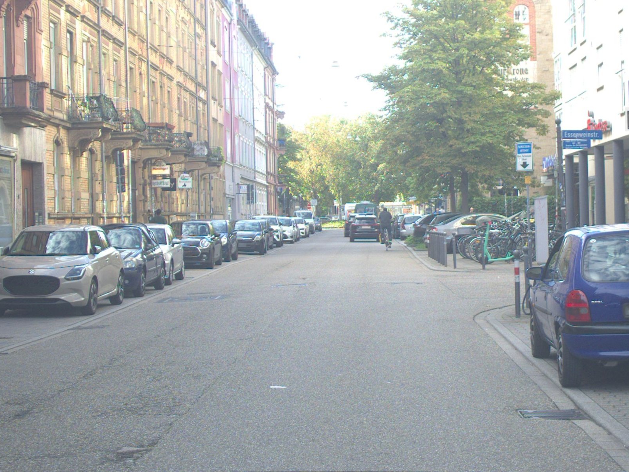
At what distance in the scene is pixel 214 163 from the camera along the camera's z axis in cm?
6907

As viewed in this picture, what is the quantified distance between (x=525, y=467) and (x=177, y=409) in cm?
333

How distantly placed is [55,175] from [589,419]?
98.4 ft

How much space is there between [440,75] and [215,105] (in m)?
25.0

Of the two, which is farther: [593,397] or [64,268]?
[64,268]

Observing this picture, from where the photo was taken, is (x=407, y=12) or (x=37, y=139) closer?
(x=37, y=139)

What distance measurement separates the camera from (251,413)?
1038 centimetres

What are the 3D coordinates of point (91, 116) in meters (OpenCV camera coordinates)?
(-7.20, -3.84, 43.47)

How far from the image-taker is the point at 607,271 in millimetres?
12377

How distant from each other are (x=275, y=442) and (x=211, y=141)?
60.6 meters

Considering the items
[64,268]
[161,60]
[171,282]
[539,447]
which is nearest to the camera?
[539,447]

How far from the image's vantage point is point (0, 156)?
32849mm

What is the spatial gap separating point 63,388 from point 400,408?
324cm

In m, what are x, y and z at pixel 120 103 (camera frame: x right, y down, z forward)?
(-6.19, -4.20, 43.08)

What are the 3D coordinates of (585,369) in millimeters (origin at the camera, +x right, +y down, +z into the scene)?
(2296, 1122, 11402)

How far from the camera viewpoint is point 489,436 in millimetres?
9331

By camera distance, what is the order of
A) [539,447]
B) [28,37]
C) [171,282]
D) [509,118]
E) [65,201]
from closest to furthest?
[539,447] → [171,282] → [28,37] → [65,201] → [509,118]

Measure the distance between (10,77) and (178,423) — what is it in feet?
84.0

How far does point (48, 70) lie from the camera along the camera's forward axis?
3809 centimetres

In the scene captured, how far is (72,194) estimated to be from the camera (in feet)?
136

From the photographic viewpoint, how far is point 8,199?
3518 cm

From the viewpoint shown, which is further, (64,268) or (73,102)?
(73,102)

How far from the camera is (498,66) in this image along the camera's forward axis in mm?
53777
